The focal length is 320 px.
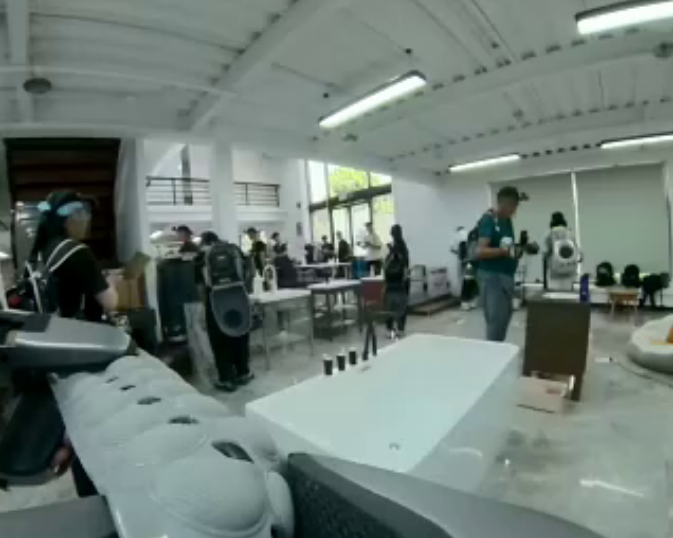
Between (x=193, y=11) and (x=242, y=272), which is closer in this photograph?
(x=193, y=11)

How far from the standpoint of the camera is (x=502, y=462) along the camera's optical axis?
1537 millimetres

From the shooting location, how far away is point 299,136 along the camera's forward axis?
14.001 ft

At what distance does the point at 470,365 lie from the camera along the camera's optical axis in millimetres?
1632

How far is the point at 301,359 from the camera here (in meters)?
3.56

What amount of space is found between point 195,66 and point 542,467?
3767 mm

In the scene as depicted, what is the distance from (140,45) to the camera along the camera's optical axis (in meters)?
1.88

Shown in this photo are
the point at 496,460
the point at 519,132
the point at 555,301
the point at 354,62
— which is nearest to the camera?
the point at 496,460

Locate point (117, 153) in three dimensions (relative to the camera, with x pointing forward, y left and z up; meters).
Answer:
(3.162, 2.549, 1.433)

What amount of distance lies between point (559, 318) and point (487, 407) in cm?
129.3

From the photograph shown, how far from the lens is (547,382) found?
2.21 meters

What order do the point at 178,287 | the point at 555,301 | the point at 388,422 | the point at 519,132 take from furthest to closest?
the point at 519,132 > the point at 178,287 > the point at 555,301 > the point at 388,422

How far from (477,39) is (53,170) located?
4.51 metres

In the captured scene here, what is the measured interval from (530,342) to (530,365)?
19.4cm

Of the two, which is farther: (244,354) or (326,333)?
(326,333)

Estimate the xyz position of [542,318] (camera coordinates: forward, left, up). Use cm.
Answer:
(226.1, -159.3, -35.5)

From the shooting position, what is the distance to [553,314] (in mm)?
2209

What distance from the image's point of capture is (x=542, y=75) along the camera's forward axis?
8.148ft

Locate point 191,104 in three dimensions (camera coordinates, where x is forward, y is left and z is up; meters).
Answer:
(3.002, 1.493, 1.788)

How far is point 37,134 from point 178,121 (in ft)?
4.80

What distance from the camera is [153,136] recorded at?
297.5 centimetres

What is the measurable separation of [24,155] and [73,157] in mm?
543

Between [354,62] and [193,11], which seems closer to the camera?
[193,11]
